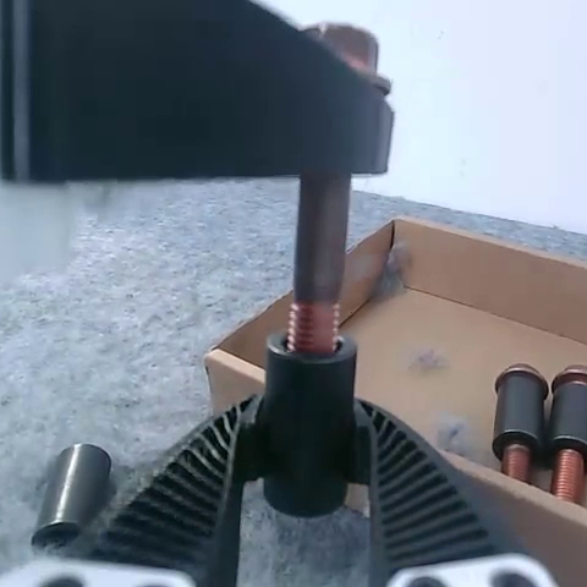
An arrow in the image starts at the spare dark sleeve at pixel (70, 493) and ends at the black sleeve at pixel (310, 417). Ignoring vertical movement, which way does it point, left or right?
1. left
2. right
2

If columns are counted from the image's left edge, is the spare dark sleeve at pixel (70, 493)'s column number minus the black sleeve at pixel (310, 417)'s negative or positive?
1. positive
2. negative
2

